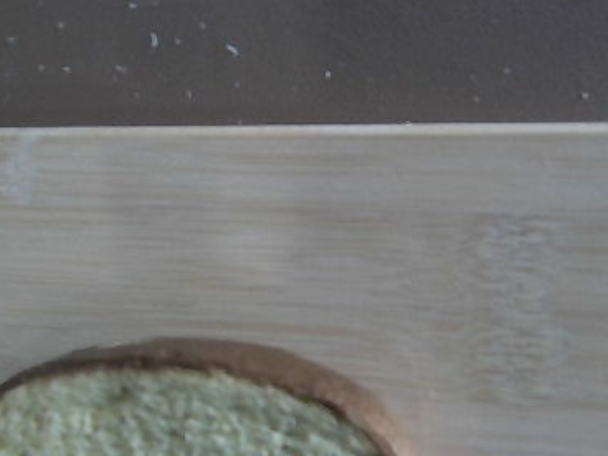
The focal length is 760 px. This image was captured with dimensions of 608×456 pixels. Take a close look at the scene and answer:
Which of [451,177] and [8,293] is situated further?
[8,293]

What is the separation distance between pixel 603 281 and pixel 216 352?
0.252ft

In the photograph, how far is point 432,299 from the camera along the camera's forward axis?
0.152 metres

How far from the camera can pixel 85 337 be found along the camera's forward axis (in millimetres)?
171

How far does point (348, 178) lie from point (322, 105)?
0.077 ft

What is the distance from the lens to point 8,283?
17.4cm

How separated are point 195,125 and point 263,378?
6.4cm

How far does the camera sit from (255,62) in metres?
0.171

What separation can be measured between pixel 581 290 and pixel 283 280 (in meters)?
0.060

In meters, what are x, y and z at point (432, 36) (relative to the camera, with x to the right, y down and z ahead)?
(0.027, -0.040, 0.161)

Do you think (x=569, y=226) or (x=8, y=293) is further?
(x=8, y=293)

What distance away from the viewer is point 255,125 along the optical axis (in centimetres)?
17.3

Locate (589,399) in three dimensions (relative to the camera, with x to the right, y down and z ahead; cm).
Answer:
(5.6, 3.4, 14.6)

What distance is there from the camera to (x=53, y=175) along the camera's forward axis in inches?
6.64

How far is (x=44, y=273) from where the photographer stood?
172 mm

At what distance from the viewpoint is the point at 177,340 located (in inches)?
6.24

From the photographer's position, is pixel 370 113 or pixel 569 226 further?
pixel 370 113

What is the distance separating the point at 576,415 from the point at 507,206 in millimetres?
44

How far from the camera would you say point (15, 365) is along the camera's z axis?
0.578 feet

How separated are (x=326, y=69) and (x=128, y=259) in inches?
2.36

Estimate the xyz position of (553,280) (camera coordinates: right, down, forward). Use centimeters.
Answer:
(4.9, 1.0, 14.6)
